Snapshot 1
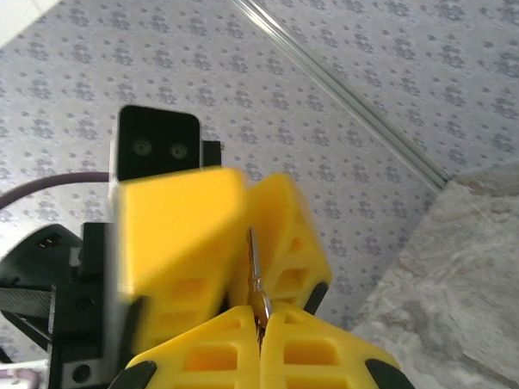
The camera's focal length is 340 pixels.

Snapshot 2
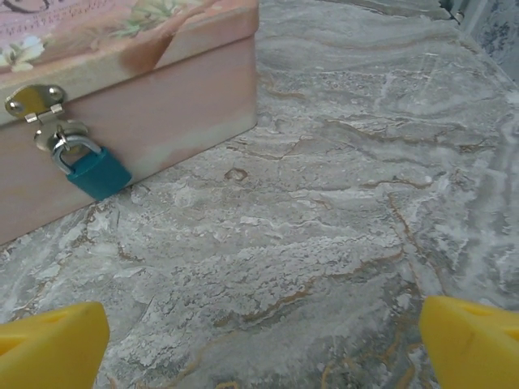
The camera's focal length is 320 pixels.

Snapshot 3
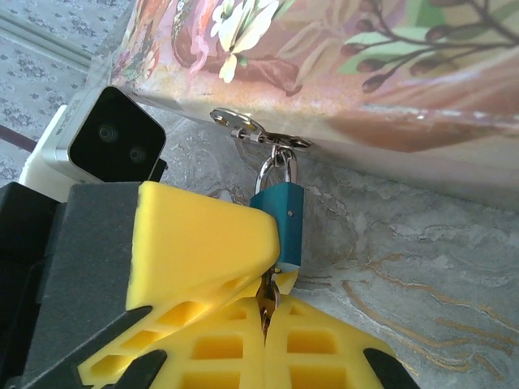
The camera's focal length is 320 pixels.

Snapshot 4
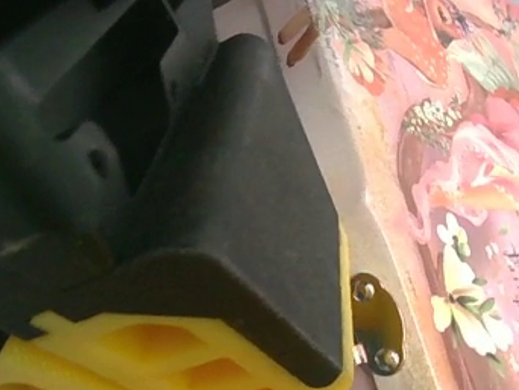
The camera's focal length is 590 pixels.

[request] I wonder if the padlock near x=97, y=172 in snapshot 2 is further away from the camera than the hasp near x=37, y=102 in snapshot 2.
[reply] Yep.
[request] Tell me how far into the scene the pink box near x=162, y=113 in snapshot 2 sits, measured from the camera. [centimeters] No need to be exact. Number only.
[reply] 18
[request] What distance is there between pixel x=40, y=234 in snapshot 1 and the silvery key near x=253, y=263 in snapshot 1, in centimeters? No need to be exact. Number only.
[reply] 17
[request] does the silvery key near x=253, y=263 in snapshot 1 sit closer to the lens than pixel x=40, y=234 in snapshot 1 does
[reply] Yep.
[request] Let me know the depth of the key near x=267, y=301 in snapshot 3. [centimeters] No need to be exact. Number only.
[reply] 9
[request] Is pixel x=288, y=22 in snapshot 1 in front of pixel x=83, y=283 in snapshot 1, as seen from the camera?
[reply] Nope.
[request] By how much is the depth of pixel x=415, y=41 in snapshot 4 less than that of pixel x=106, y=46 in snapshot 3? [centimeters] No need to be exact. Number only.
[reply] 43
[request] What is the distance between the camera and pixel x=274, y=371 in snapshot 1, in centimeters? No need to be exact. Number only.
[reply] 6
